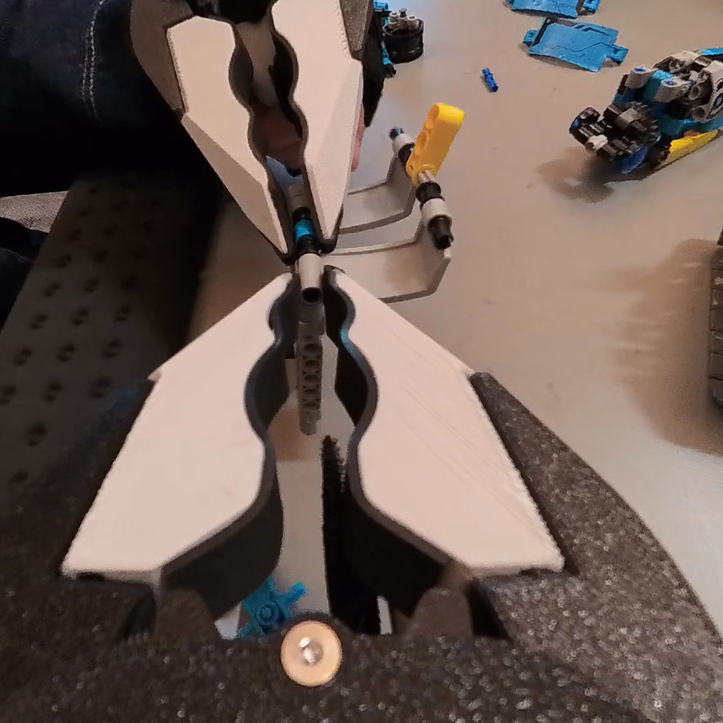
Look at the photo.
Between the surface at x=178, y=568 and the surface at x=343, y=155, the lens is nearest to the surface at x=178, y=568.
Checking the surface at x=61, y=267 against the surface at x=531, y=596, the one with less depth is the surface at x=531, y=596.
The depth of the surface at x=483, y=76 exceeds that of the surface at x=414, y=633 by two hundred ninety-six millimetres.
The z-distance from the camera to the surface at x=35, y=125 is three hundred two millimetres.
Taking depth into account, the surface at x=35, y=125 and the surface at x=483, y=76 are three hundred seven millimetres apart.
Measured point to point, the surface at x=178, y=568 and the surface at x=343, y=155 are one hundred thirty-six millimetres apart.
